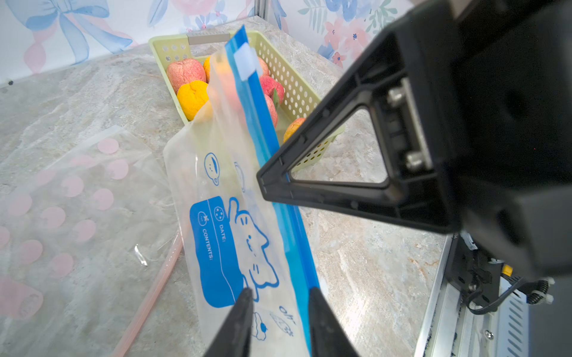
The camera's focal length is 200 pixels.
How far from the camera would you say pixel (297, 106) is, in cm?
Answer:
38.0 cm
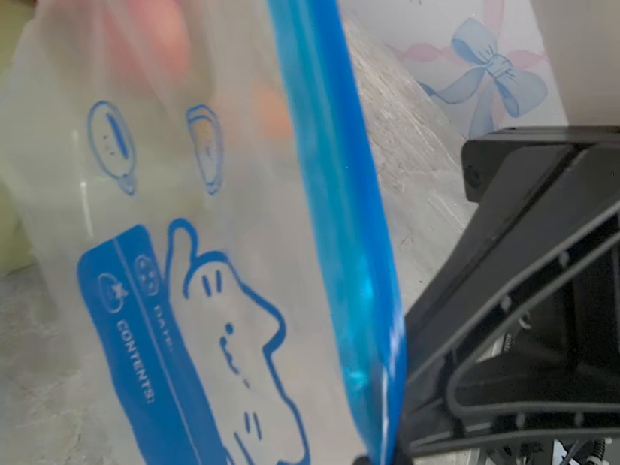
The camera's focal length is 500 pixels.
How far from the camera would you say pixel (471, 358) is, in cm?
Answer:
10.1 cm
